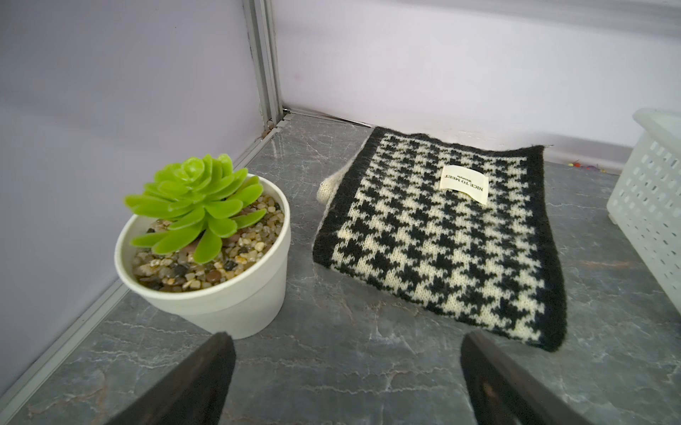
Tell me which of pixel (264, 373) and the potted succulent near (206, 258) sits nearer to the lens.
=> potted succulent near (206, 258)
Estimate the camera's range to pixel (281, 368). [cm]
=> 17.0
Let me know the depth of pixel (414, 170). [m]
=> 0.268
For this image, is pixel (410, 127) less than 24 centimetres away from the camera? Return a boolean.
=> false
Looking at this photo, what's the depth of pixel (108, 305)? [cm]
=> 19.7
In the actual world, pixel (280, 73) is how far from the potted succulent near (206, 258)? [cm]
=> 38.5
